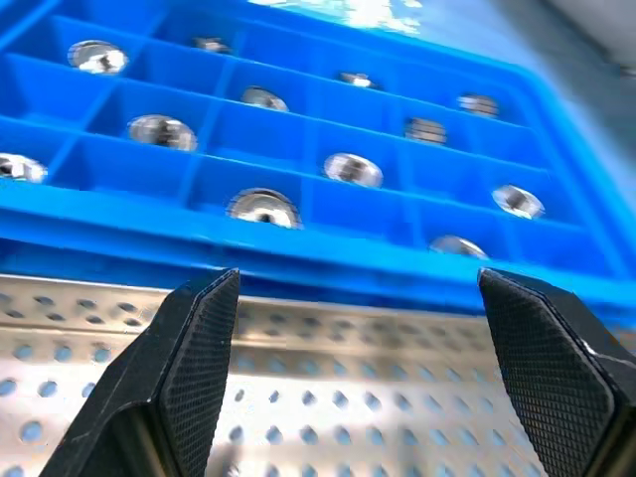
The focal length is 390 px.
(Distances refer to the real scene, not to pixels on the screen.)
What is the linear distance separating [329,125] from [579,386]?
184 millimetres

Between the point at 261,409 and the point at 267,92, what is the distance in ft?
0.590

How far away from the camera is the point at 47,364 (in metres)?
0.149

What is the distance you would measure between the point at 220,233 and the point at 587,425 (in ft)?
0.358

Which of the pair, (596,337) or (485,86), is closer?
(596,337)

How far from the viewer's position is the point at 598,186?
0.219m

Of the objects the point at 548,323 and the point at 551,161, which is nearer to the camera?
the point at 548,323

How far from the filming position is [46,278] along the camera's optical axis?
13.7 cm

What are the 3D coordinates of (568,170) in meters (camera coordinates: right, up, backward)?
(0.160, 0.043, -0.240)

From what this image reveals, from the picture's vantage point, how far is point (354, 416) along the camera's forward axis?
0.555ft

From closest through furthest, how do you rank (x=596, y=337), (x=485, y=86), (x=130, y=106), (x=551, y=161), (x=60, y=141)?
(x=596, y=337), (x=60, y=141), (x=130, y=106), (x=551, y=161), (x=485, y=86)

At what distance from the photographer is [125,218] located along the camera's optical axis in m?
0.131

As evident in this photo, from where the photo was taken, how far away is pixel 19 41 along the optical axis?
0.198m

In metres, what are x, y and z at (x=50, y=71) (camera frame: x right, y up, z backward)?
(-0.131, 0.084, -0.192)

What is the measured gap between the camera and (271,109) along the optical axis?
0.698ft

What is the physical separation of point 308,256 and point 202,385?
71 mm

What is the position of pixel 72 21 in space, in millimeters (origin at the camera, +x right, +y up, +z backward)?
(-135, 123, -217)

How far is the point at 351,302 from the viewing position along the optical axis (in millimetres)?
174

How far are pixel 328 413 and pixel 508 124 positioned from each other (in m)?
0.227

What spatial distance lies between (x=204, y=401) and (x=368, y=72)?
270mm

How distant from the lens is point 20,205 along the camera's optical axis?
12.5 centimetres

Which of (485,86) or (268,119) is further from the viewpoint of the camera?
(485,86)

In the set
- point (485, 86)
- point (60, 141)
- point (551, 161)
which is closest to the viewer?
point (60, 141)
